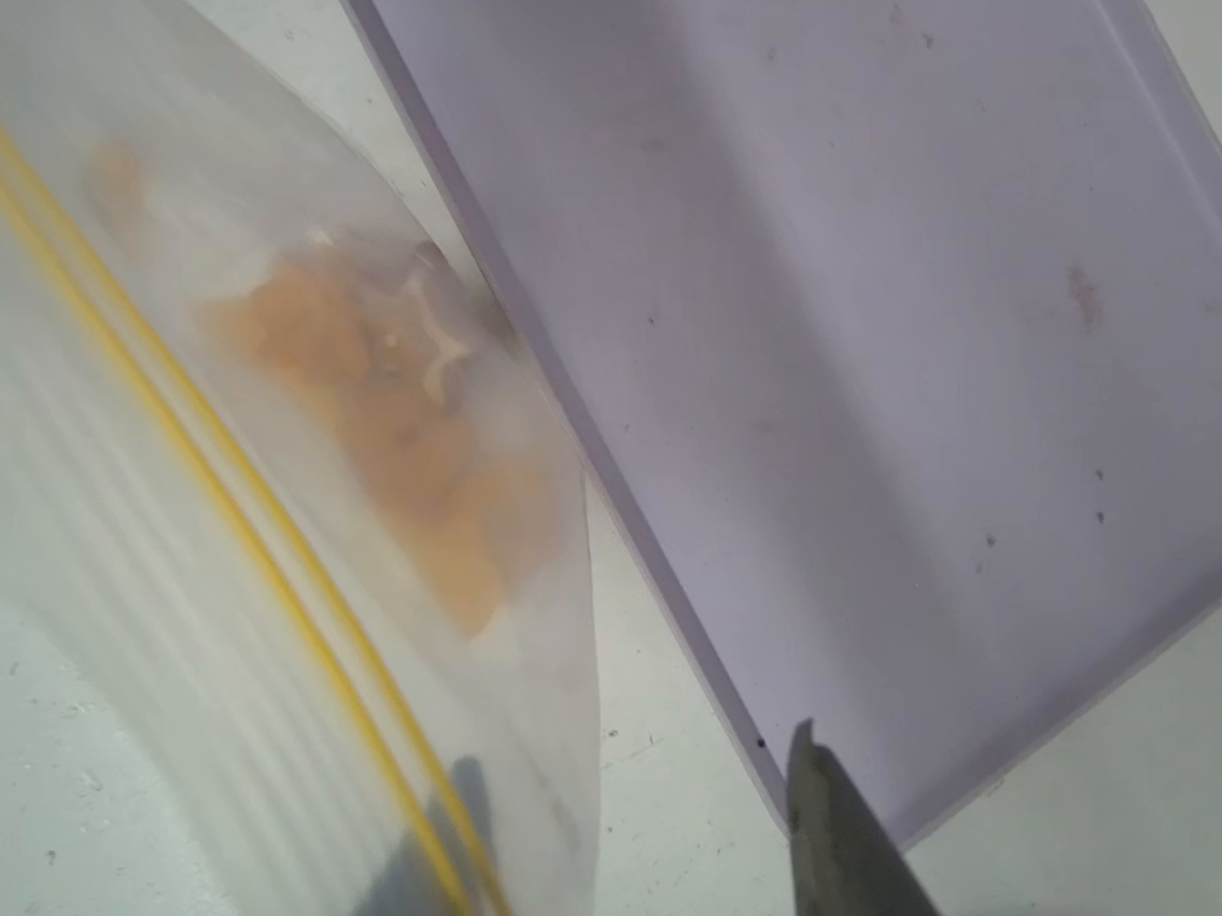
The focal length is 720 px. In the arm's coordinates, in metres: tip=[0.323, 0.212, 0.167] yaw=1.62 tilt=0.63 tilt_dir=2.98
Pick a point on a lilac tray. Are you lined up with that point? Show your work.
Lilac tray: pixel (847, 195)
Spot straight below the gripper: (506, 608)
Error right in the picture ≈ 0.128 m
Error up in the picture ≈ 0.145 m
Picture right, in the arm's axes = (cos(yaw), sin(yaw)) = (cos(1.62), sin(1.62)) = (-0.049, 0.999)
Picture up, in the arm's axes = (-sin(yaw), cos(yaw)) = (-0.999, -0.049)
Move = error right × picture right + error up × picture up = 0.128 × (-0.049, 0.999) + 0.145 × (-0.999, -0.049) = (-0.151, 0.121) m
Goal = tip + move = (0.323, 0.212) + (-0.151, 0.121) = (0.172, 0.333) m
Distance to move = √((-0.151)² + 0.121²) = 0.193 m
Lined up (within 0.02 m)? 0.193 ≥ 0.02, so no
